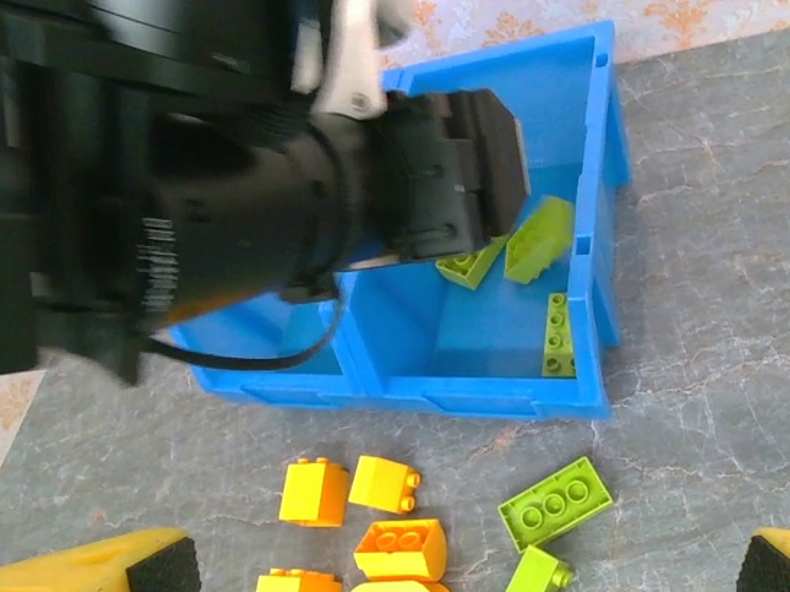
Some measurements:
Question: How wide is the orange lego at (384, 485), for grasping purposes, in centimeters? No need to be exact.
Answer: I'd estimate 4 centimeters.

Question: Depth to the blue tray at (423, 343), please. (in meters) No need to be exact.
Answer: That's 0.42 meters.

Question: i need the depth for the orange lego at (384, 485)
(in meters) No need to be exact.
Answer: 0.38 meters from the camera.

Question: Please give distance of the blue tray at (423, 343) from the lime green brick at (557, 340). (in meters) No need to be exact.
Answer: About 0.10 meters.

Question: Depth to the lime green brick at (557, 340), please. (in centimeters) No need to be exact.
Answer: It's roughly 38 centimeters from the lens.

